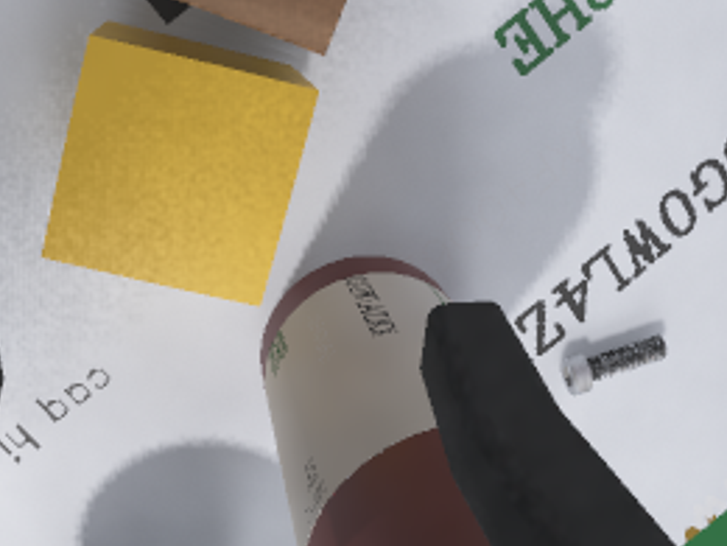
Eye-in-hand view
How far off is the spot at pixel (297, 91) from whoever took this picture? I need it in cm. Tell me briefly. The spot at pixel (297, 91) has a depth from the camera of 18.7 centimetres.
What distance is the cube @ (180, 163) from the camera at? I need it in cm. Tell me briefly. The camera is separated from the cube @ (180, 163) by 18.8 centimetres.
Say the depth of the bolt @ (610, 362). I need it in cm. Tell me briefly. The depth of the bolt @ (610, 362) is 27.3 centimetres.
camera to the spot at pixel (233, 544) distance pls
I need it in cm. Tell me briefly. From the lens, the spot at pixel (233, 544) is about 27.9 centimetres away.
